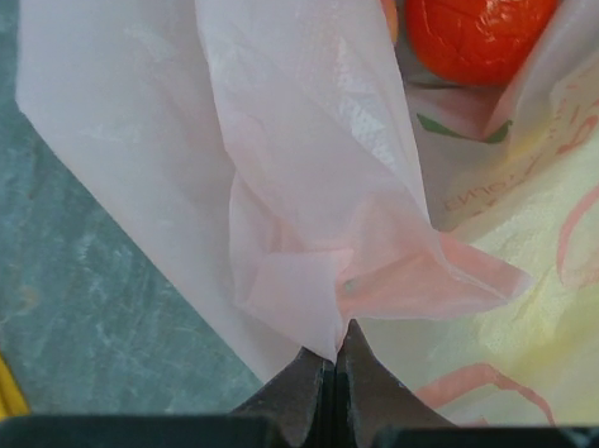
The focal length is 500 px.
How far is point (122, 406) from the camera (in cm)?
34.0
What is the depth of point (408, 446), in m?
0.033
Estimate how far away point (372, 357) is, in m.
0.112
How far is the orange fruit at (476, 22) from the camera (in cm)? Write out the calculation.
Physical span: about 6.7 cm
Edges: (405, 22), (547, 22)
Span in the image = 547 - 405 = 142 px
Distance = focal length * physical span / span in the image = 500 * 6.7 / 142 = 23.6 cm
